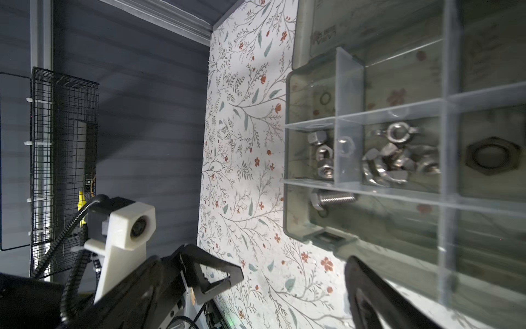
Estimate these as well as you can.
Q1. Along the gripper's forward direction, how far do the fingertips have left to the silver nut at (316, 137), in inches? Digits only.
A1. 6.1

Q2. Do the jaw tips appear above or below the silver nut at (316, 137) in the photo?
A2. Below

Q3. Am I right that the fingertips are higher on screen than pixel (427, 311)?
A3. Yep

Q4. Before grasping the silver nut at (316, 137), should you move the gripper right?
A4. Yep

